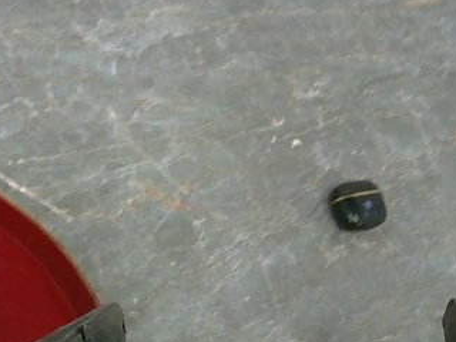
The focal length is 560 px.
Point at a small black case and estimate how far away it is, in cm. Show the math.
Pixel: (356, 201)
Endpoints: (329, 205), (384, 205)
Size in pixels = 384 − 329 = 55 px
True size ≈ 5.0 cm
Distance from the camera = focal length × true size / size in pixels = 560 × 5.0 / 55 = 50.9 cm
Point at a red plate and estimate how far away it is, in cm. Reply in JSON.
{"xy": [2, 284], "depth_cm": 33.8}
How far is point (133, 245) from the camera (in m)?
0.39
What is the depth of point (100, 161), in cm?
39.9
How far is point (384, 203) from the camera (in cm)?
50.4
